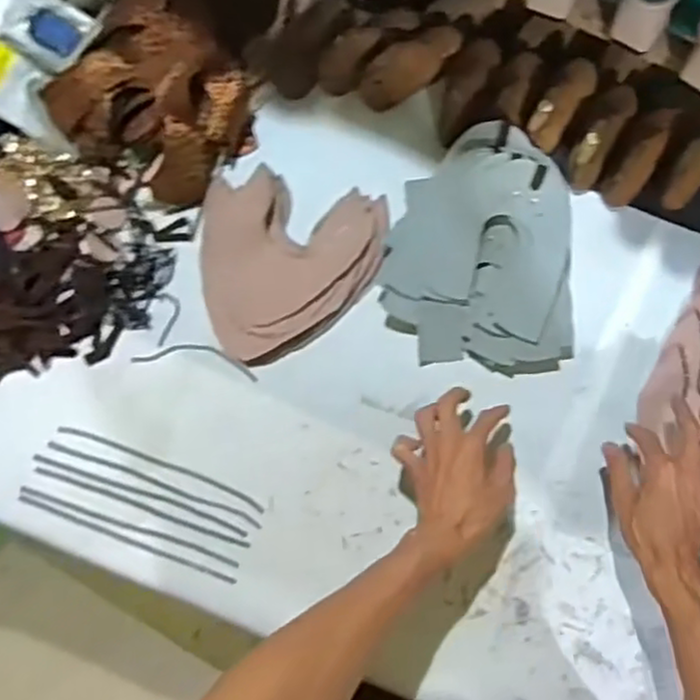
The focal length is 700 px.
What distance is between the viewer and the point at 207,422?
0.788 m

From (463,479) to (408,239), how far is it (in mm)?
290

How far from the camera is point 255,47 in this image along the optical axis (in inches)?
34.43

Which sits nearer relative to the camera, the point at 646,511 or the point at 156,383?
the point at 646,511

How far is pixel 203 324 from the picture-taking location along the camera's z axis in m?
0.823

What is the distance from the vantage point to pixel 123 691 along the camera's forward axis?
5.236 ft

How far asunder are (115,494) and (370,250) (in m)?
0.368

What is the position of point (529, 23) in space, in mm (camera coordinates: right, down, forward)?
(224, -395, 838)

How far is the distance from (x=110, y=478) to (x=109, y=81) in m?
0.422

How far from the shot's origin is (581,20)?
0.722 metres

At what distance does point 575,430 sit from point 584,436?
1.2cm

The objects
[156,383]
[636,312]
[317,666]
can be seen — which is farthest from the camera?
[156,383]

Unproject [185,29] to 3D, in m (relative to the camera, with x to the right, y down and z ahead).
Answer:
(-0.164, -0.347, 0.842)

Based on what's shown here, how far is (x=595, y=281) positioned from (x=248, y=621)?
50.9 centimetres

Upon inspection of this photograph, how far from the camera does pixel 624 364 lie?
0.710 meters

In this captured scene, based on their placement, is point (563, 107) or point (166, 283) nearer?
point (563, 107)

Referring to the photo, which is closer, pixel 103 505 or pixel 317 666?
pixel 317 666

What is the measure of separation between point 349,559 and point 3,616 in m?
1.185

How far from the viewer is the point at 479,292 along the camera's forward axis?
72.9cm

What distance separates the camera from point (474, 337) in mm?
730

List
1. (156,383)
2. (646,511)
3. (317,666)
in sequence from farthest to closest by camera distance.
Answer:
(156,383) → (646,511) → (317,666)

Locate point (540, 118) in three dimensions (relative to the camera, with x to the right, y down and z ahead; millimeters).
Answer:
(212, -252, 744)

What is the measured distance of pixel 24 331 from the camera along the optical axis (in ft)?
2.767
